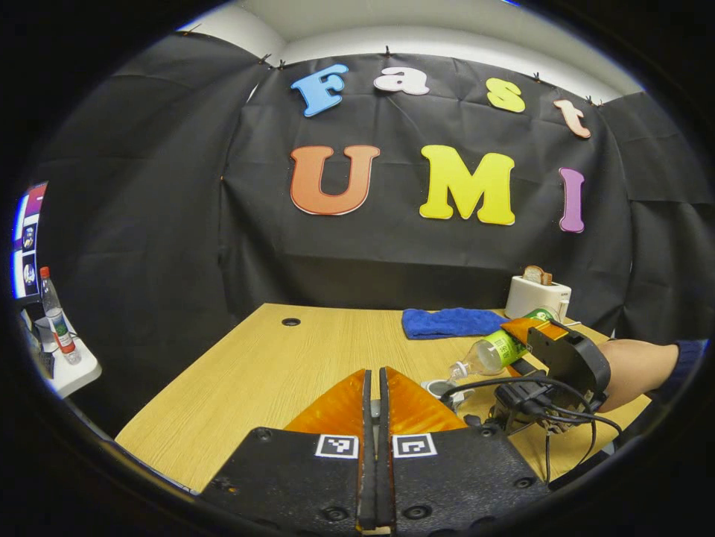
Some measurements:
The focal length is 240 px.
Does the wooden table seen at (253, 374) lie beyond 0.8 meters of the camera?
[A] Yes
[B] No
[B] No
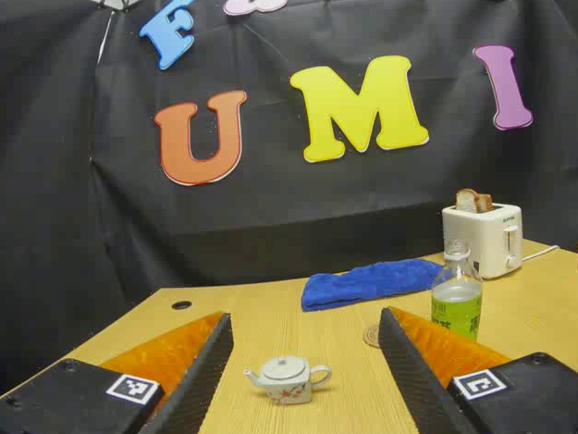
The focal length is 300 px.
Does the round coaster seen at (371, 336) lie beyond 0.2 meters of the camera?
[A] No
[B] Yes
[B] Yes
